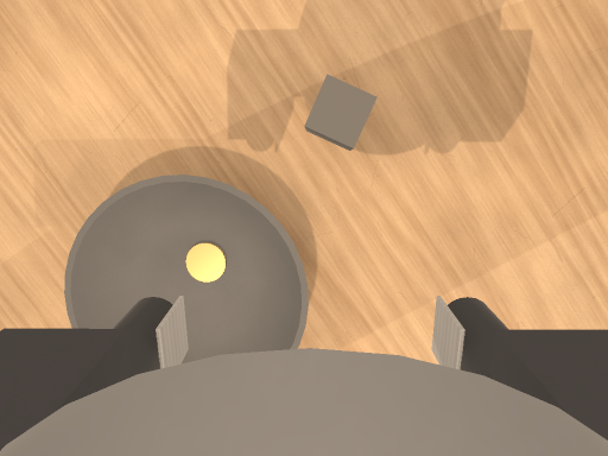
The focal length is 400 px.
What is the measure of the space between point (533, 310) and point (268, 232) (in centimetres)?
13.8

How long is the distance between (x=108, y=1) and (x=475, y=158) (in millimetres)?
187

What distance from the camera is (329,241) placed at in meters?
0.198

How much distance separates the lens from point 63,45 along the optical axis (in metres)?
0.190

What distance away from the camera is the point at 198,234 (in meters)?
0.196

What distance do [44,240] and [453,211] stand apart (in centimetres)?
20.6

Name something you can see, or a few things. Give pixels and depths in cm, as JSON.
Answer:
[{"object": "block", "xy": [340, 113], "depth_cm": 16.7}, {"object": "coin", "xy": [206, 261], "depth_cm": 19.6}, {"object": "bowl", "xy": [157, 248], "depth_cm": 19.8}]

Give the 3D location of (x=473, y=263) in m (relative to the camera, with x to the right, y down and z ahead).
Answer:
(0.084, 0.017, 0.197)

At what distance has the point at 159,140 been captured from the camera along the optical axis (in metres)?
0.194

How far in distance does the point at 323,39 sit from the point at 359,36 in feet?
0.054

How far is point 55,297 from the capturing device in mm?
209

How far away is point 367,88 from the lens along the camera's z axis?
0.187 meters

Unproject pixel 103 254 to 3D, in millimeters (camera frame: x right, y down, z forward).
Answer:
(-95, 13, 190)

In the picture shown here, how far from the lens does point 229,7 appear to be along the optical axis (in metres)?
0.184

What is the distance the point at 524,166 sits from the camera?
189 millimetres
